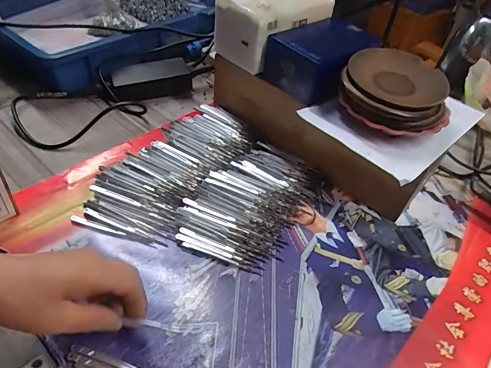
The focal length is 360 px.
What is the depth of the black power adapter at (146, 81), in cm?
63.4
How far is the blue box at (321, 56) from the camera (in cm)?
49.4
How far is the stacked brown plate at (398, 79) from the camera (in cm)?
43.7
